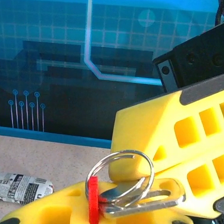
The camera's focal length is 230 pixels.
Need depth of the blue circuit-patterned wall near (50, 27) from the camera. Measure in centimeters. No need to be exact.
63 cm.

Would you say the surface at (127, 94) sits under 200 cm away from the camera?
Yes.

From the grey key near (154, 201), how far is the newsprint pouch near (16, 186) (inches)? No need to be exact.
19 in.

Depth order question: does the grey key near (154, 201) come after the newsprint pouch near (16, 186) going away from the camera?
No.

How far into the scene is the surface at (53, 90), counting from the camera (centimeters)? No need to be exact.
71 cm.

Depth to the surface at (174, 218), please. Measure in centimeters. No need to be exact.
7 cm.

